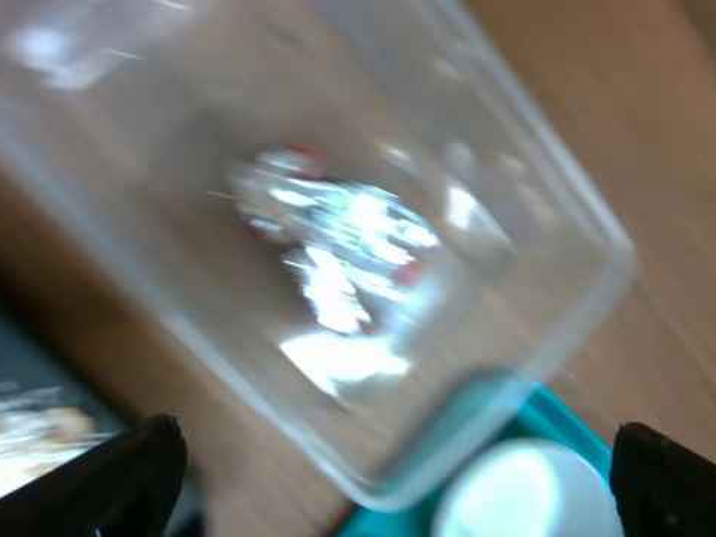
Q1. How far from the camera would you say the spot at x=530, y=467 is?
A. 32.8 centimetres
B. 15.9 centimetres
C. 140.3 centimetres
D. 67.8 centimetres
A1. A

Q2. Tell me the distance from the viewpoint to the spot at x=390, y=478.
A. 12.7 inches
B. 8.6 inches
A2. A

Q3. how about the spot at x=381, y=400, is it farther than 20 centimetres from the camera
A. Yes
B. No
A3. A

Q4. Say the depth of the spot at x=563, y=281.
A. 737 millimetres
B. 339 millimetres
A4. B

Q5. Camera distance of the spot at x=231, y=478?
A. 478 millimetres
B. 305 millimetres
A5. B

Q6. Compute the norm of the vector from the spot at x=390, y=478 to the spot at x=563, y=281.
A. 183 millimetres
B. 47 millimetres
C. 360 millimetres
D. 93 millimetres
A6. A

